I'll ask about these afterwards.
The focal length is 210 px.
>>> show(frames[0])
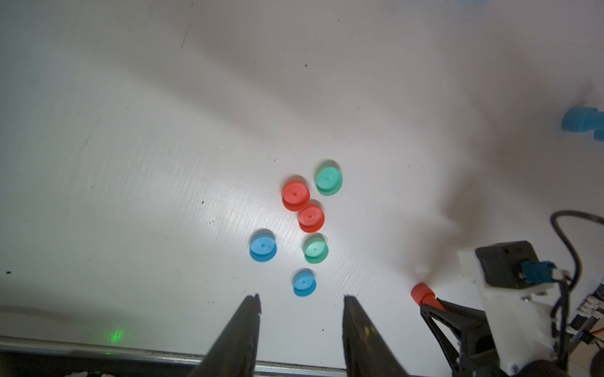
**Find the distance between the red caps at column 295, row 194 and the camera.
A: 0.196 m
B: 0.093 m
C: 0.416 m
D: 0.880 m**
A

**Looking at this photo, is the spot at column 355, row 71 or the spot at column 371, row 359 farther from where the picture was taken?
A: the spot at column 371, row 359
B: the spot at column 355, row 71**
B

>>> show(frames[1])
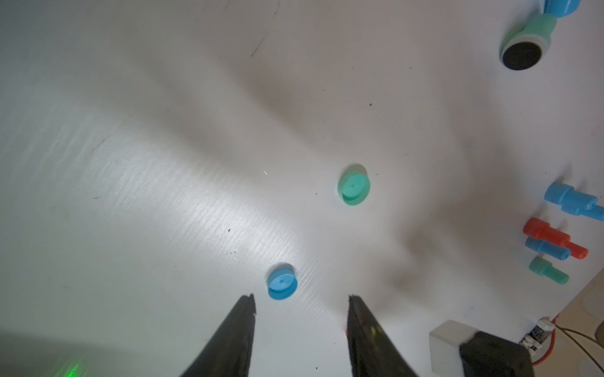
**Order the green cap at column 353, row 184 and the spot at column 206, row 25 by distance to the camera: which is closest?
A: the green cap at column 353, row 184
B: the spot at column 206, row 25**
B

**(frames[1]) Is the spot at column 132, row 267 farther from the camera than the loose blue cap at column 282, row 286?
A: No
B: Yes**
A

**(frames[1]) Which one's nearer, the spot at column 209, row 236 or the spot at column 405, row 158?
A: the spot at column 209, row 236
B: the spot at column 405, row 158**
A

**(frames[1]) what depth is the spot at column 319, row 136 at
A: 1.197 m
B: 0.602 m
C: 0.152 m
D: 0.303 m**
C

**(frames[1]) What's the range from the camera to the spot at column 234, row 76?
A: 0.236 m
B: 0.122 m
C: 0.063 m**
B

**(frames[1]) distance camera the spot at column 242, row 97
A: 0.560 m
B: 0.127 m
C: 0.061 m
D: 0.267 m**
B

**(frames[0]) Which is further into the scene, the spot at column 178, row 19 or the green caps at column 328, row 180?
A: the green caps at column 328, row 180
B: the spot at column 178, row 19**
A

